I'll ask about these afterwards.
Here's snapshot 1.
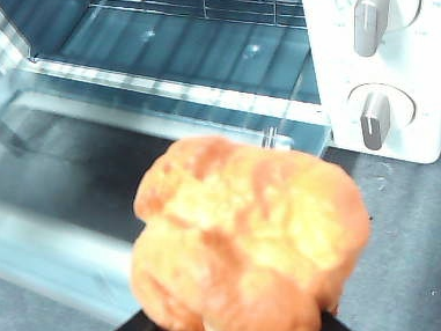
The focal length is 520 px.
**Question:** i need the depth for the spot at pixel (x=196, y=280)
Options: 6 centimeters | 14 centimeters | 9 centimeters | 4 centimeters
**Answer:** 9 centimeters

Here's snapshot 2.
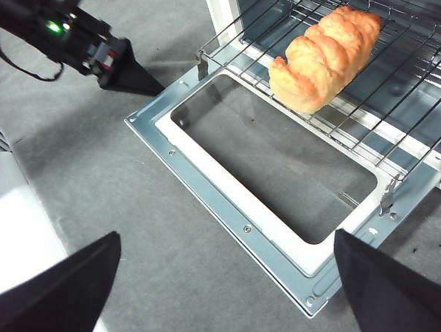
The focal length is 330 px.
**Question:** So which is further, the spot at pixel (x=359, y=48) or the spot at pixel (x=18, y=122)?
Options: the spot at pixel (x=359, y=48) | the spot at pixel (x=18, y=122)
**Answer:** the spot at pixel (x=18, y=122)

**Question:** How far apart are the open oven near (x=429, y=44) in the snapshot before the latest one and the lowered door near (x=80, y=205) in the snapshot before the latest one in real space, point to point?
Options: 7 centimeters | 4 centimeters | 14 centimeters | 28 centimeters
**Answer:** 28 centimeters

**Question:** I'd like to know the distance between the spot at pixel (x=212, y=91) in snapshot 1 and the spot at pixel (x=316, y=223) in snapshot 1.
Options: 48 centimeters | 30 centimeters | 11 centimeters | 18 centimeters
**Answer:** 30 centimeters

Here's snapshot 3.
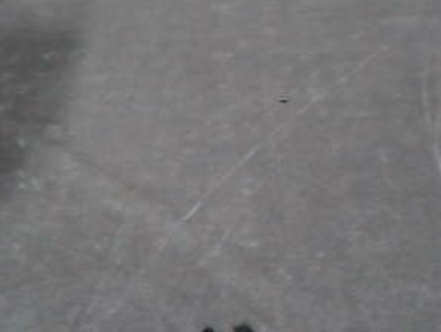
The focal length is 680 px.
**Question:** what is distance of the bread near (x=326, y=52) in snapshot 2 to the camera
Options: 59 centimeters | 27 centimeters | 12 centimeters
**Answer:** 27 centimeters

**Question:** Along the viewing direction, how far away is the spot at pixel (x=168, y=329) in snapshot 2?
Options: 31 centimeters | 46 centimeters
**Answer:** 31 centimeters

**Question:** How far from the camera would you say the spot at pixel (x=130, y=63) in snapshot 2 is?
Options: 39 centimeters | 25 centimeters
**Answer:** 39 centimeters

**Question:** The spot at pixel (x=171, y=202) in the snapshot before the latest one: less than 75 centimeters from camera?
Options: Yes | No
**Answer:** Yes

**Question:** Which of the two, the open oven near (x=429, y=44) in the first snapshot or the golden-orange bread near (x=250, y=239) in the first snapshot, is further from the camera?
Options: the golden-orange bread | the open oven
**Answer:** the open oven

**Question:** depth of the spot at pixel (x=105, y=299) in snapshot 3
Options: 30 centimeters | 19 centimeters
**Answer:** 30 centimeters

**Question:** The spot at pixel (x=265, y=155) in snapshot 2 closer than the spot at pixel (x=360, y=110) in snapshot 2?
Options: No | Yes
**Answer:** No

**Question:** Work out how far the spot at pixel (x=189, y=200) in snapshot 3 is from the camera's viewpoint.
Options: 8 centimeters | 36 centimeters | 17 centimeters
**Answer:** 36 centimeters

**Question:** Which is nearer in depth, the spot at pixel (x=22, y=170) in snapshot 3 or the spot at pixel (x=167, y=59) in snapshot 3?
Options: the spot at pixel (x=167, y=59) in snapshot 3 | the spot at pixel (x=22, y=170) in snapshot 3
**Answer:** the spot at pixel (x=22, y=170) in snapshot 3

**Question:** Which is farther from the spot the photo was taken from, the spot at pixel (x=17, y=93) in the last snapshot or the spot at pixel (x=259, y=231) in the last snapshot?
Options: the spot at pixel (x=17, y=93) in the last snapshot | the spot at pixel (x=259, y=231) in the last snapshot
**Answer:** the spot at pixel (x=17, y=93) in the last snapshot

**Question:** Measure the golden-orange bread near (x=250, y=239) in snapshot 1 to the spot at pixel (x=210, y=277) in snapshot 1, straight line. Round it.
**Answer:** 1 centimeter

